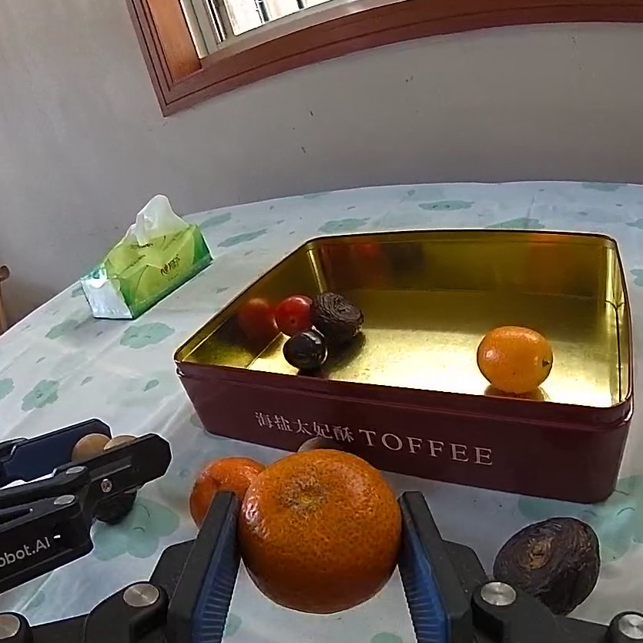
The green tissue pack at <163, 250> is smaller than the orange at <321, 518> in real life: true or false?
false
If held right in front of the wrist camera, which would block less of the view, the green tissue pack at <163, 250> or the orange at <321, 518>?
the orange
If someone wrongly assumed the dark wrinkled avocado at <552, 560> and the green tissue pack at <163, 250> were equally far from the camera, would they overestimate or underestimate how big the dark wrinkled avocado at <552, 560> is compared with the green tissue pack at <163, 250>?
overestimate
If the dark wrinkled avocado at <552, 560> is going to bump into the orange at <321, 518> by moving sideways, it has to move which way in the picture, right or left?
left
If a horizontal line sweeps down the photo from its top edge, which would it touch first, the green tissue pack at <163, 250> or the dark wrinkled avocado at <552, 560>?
the green tissue pack
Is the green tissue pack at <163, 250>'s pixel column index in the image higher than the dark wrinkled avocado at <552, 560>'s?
no
